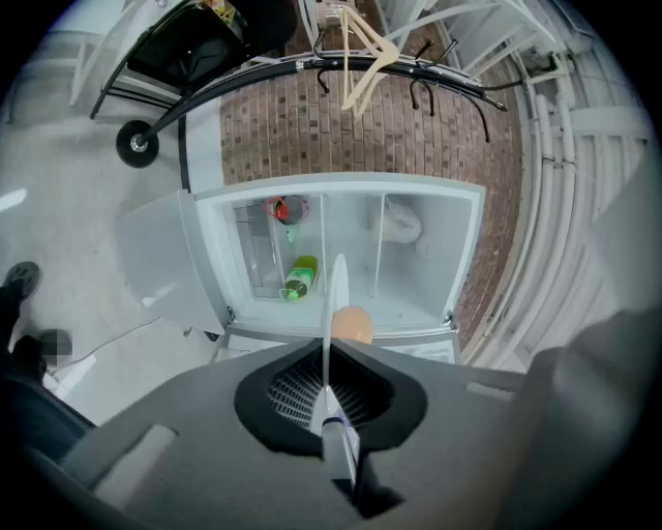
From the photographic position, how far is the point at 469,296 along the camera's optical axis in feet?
3.503

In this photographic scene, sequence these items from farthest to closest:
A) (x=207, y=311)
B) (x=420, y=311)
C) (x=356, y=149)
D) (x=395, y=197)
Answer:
(x=356, y=149) → (x=395, y=197) → (x=420, y=311) → (x=207, y=311)

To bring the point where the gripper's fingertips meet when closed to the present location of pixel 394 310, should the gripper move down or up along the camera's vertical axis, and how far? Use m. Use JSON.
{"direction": "down", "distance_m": 0.122}

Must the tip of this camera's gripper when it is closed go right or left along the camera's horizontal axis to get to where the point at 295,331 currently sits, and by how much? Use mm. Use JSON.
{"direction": "left", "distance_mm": 126}

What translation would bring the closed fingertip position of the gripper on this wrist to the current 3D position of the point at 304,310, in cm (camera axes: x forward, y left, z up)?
(47.9, 10.8, -12.6)

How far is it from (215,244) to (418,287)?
0.794 meters

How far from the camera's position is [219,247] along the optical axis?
433 mm

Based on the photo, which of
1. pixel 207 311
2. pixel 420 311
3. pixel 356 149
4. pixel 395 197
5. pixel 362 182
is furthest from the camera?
pixel 356 149

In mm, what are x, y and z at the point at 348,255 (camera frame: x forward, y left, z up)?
(862, -99, 49)

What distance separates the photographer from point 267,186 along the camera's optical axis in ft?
1.106

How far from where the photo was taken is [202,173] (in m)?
0.756

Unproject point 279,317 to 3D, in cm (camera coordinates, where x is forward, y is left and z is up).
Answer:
(55.0, 18.8, -19.9)

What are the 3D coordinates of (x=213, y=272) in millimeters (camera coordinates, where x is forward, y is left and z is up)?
(450, 389, -30)

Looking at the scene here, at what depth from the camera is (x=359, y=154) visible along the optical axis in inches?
29.55

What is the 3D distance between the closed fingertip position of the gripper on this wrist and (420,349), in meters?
0.447

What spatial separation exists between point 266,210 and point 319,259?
1.474 ft

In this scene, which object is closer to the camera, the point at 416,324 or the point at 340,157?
the point at 416,324

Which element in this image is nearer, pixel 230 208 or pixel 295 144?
pixel 230 208

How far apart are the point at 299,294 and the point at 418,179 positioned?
54.6 cm

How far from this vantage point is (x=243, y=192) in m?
0.342

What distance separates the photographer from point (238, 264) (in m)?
0.539

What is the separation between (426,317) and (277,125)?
3.926 ft

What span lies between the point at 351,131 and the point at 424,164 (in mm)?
457

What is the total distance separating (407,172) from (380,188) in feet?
2.110

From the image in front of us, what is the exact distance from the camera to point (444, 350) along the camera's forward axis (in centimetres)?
38.8

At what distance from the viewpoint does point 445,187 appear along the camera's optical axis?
313 millimetres

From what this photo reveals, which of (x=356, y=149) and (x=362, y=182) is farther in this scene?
(x=356, y=149)
